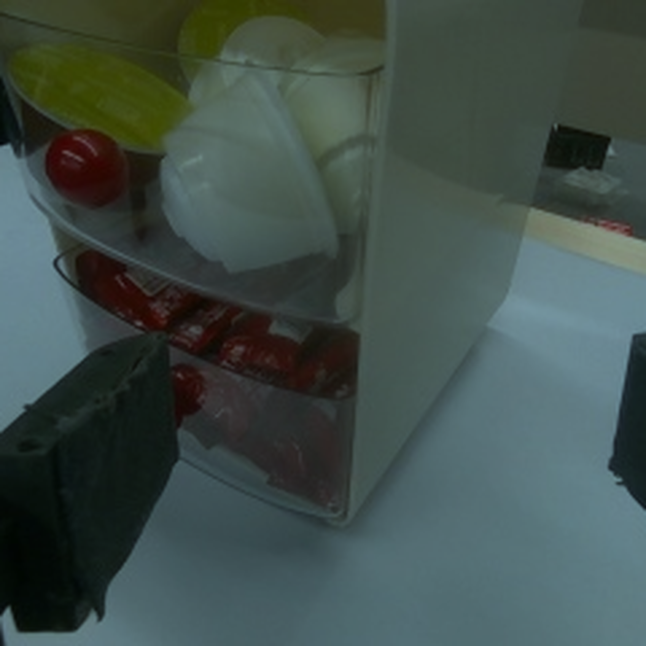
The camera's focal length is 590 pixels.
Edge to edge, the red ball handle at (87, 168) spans 1.7 centimetres.
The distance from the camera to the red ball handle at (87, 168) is 12.5 centimetres.
